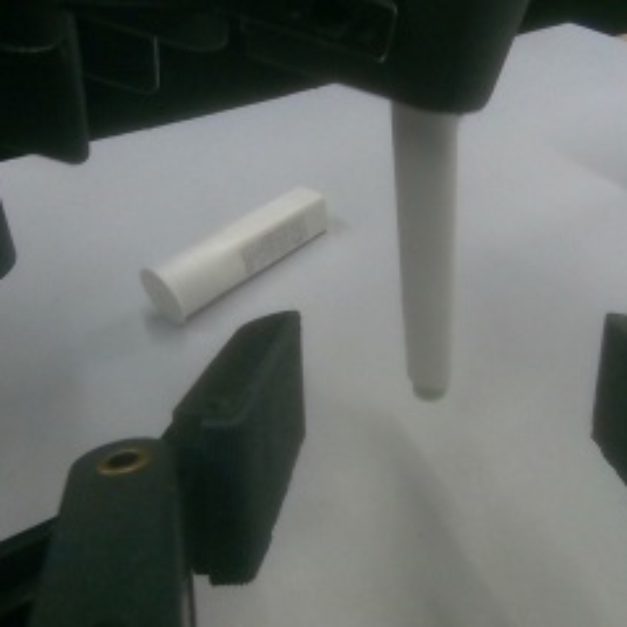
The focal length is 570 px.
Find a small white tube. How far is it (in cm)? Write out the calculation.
Position in the image: (278, 228)
Edges: (152, 302), (324, 210)
Size in the image = sqrt((324 - 152)^2 + (302 - 210)^2) = 195 px
Physical size: about 9.0 cm
Distance from the camera = focal length * physical size / size in the image = 570 * 9.0 / 195 = 26.3 cm
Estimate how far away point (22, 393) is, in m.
0.21
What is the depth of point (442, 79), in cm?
8.4
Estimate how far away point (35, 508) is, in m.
0.18
